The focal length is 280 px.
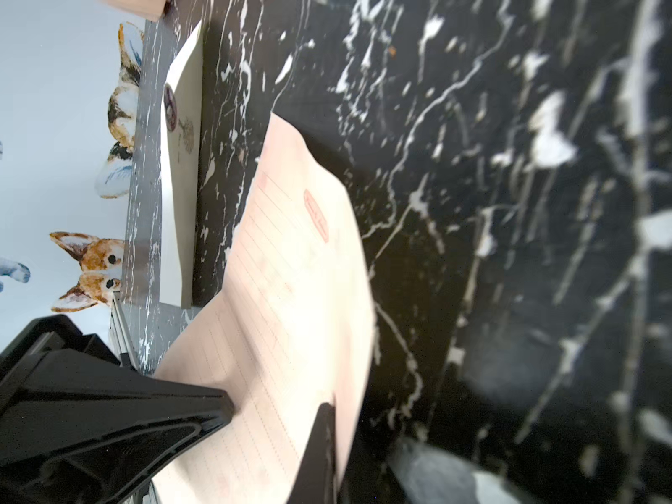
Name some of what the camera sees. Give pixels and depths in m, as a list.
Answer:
- envelope (182, 174): 0.210 m

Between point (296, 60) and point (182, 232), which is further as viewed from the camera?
point (182, 232)

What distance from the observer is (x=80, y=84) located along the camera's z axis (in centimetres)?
47.7

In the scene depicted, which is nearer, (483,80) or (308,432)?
(483,80)

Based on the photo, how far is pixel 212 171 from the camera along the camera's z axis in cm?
20.0

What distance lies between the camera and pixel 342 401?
9.1 cm

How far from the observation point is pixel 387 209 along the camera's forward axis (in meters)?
0.090

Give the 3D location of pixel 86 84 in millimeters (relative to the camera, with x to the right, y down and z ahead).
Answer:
(-421, -264, 481)

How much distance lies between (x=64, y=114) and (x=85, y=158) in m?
0.066

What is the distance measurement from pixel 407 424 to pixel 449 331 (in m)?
0.029

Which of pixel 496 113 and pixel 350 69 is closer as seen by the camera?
pixel 496 113

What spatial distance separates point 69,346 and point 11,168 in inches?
19.97

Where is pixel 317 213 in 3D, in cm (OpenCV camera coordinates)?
(-0.7, -1.5, 11.4)

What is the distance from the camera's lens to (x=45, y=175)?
1.558 ft

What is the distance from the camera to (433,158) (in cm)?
7.9

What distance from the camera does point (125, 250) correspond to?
470 millimetres

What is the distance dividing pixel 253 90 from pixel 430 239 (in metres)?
0.137

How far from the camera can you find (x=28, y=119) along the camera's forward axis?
449 millimetres
